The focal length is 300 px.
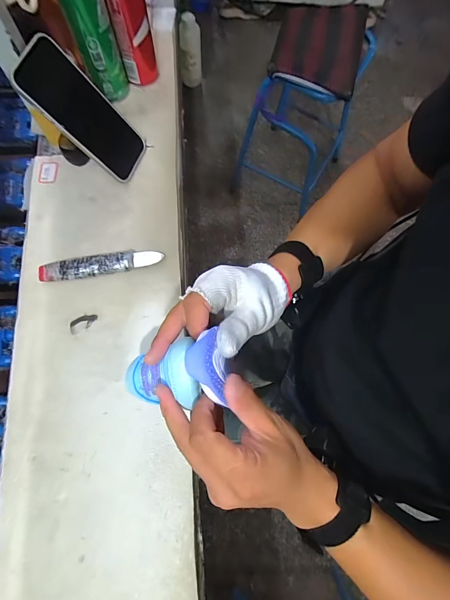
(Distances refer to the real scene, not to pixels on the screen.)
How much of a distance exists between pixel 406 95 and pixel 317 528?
6.193 feet

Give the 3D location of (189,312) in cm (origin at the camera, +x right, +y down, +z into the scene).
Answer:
(-3.1, 1.4, 26.6)

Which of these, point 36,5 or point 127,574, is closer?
point 127,574

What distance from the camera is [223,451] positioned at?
204mm

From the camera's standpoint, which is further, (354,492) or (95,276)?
(95,276)

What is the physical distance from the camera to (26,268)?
1.372ft

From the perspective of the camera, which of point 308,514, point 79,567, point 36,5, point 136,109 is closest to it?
point 308,514

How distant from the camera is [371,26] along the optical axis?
1.595 metres

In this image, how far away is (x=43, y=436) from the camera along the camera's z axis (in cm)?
35.3

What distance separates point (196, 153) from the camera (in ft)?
4.503

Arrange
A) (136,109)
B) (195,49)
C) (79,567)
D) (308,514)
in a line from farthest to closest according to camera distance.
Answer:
1. (195,49)
2. (136,109)
3. (79,567)
4. (308,514)

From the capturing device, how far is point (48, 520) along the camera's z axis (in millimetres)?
321

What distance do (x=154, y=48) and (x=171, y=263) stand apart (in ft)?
1.200

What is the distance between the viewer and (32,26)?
38.6cm

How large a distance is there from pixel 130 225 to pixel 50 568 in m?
0.433

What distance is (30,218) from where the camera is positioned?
453 millimetres

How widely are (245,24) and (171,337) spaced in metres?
1.932

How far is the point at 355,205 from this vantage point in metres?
0.362

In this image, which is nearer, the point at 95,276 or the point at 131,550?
the point at 131,550

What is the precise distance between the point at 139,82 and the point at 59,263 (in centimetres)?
33.1

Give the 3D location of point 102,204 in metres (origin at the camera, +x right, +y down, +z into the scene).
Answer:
(-0.183, -0.136, 0.464)

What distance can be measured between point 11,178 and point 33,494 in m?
0.509

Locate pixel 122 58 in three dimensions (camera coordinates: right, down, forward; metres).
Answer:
(-0.153, -0.353, 0.485)
